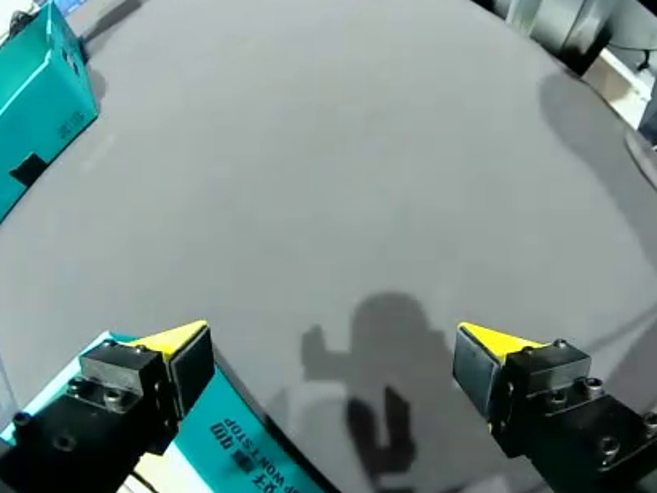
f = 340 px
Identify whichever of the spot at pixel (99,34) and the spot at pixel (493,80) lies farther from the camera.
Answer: The spot at pixel (99,34).
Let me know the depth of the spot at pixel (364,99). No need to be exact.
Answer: About 38 cm.
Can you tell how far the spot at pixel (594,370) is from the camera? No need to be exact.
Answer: About 26 cm.
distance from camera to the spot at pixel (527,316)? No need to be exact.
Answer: About 29 cm.
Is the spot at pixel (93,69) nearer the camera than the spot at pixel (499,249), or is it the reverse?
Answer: The spot at pixel (499,249).
